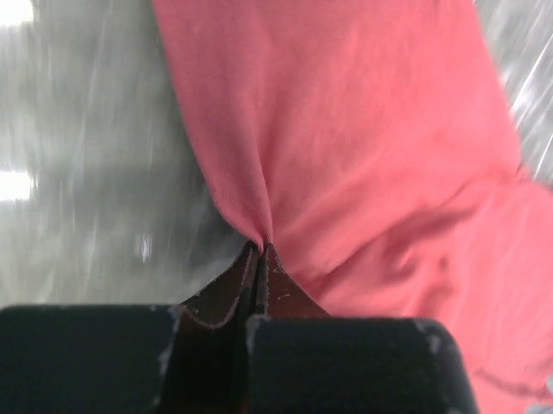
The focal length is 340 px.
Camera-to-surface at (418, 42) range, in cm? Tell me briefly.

14.2 centimeters or so.

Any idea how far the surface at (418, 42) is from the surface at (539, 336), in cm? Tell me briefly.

The distance is about 35.3 centimeters.

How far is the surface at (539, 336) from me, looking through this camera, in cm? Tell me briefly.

Looks like 34.2 centimeters.

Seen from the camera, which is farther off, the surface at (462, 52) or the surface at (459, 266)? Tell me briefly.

The surface at (459, 266), I'd say.

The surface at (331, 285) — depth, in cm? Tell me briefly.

17.5 centimeters or so.

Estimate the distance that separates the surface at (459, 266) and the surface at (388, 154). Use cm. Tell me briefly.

Roughly 10.0 centimeters in a straight line.

